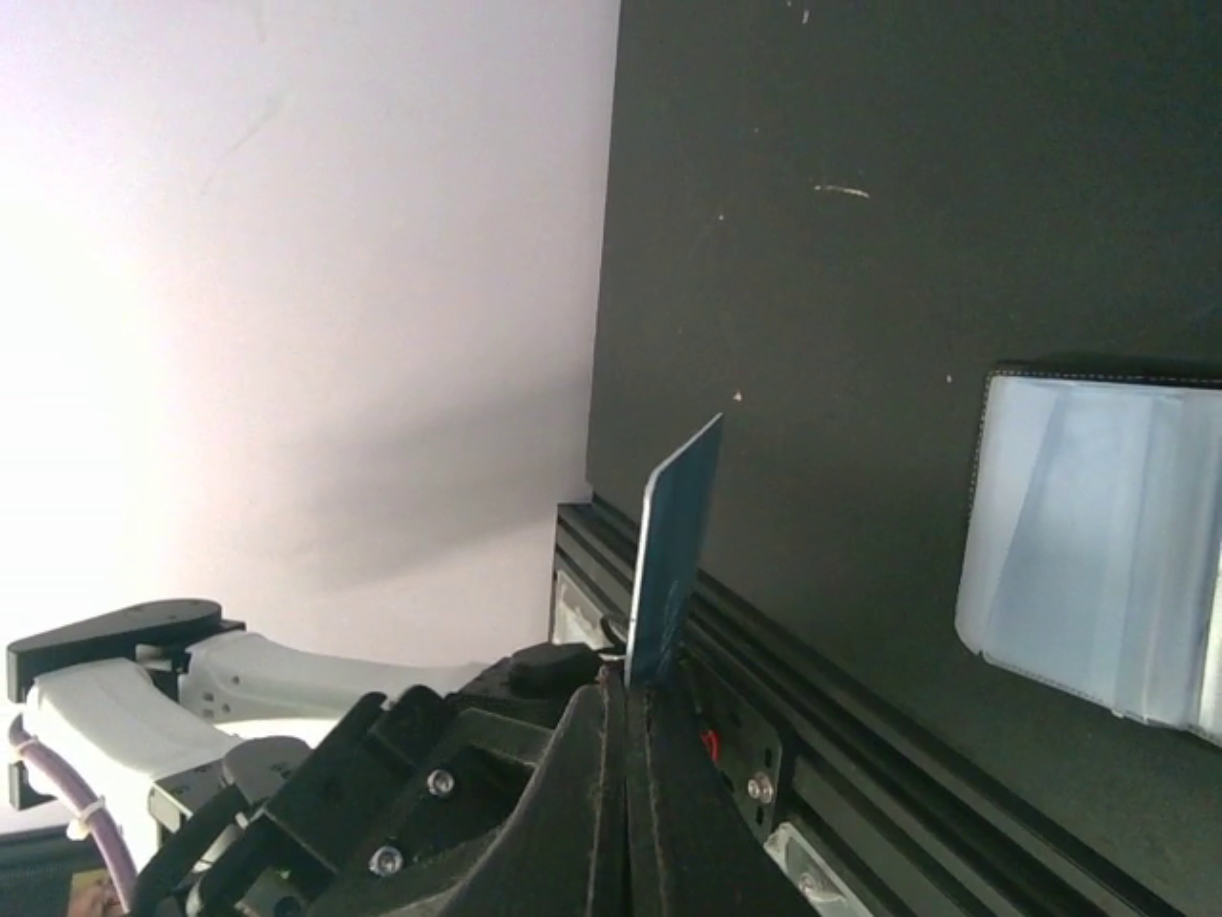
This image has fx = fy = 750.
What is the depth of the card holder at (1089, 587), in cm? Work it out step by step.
Physical size: about 9.8 cm
Opposite edges: (1088, 697), (1102, 375)
Size in the image = sqrt((1102 - 1088)^2 + (697 - 375)^2) = 322 px
Distance from the camera = focal length * physical size / size in the image = 750 * 9.8 / 322 = 22.8 cm
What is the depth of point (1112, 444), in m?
0.217
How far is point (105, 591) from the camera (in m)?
0.622
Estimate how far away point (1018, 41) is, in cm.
26.3
